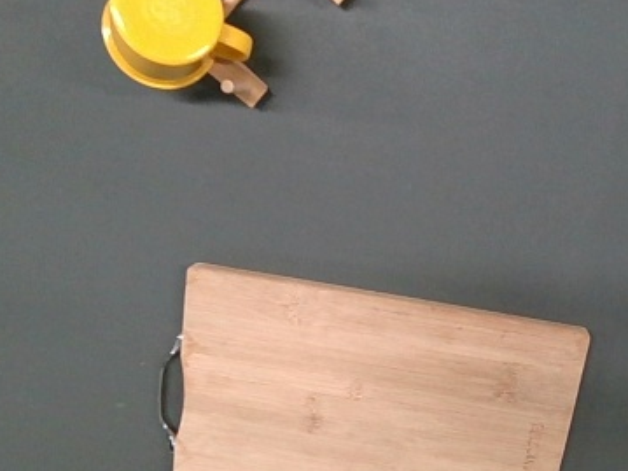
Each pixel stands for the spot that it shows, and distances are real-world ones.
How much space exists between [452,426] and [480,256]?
146mm

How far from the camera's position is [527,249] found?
523 mm

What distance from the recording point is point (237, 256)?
1.878ft

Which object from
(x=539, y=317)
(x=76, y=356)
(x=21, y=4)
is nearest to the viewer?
(x=539, y=317)

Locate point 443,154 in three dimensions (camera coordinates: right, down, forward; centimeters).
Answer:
(10.1, -6.2, 52.3)

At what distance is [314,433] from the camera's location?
57.9 centimetres

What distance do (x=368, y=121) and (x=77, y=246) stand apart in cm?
26.5

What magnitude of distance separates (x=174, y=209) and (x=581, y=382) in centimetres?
36.5

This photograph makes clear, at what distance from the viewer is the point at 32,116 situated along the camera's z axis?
1.915 feet

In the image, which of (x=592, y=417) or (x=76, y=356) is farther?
(x=76, y=356)

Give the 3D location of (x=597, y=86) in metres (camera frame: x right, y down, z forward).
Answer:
(0.213, -0.112, 0.490)

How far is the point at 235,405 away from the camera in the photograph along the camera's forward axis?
590 millimetres

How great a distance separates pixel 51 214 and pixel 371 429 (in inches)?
12.61

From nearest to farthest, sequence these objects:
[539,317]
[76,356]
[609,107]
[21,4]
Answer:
[609,107]
[539,317]
[21,4]
[76,356]

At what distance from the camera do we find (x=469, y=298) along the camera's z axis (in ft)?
1.770

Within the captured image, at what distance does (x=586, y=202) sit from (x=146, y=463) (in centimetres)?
44.6

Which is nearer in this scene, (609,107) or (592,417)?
(609,107)

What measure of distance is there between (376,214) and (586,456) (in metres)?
0.274

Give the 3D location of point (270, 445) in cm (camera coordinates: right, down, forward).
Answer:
(-3.7, 18.2, 59.1)

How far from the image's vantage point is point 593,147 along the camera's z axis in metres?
0.498

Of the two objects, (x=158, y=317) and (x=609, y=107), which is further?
(x=158, y=317)

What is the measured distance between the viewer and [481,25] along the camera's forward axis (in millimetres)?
499

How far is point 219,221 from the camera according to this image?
1.869 feet
